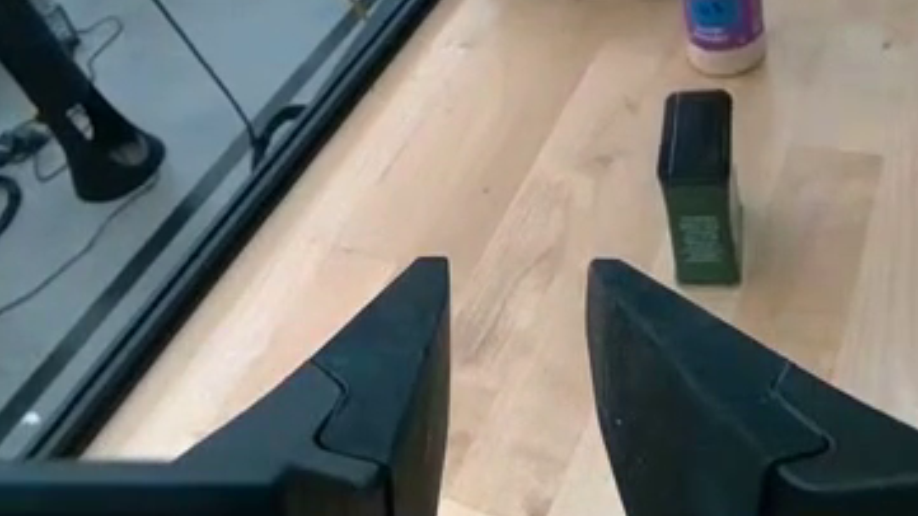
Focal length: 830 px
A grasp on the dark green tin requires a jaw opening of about 1.1in.
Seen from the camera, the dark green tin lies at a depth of 14.2in.
